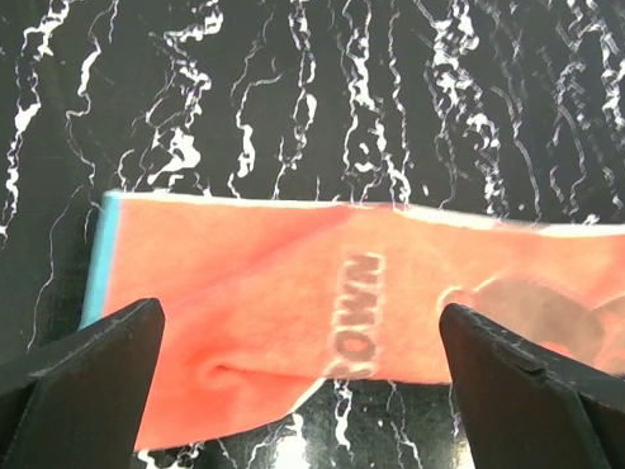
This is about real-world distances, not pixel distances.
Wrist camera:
The vector from the point at (427, 66) to the point at (298, 422) has a length of thirty-nine centimetres.
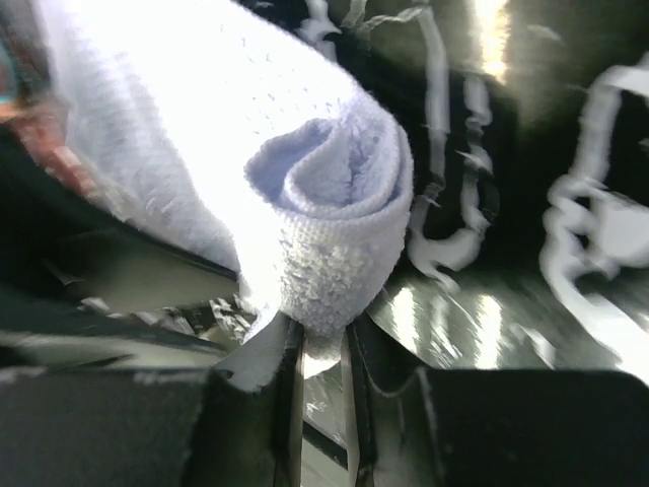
The vector from the point at (367, 136) to the point at (339, 264) has a length of three centimetres.
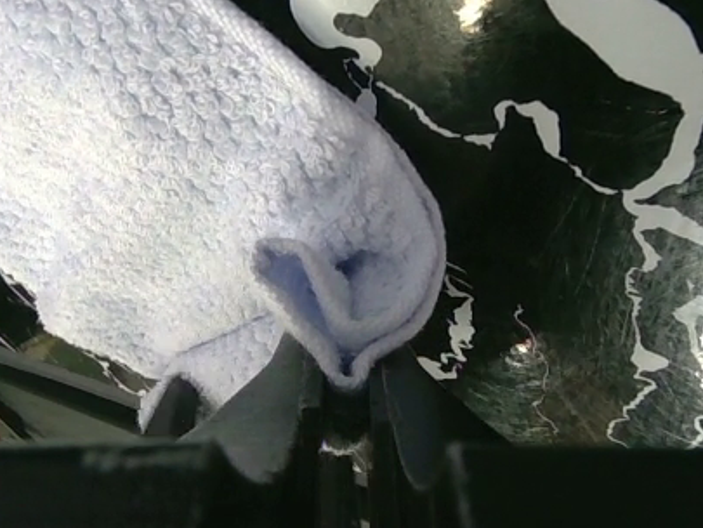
The vector from the point at (210, 70) to the point at (214, 487) has a length of ten centimetres.
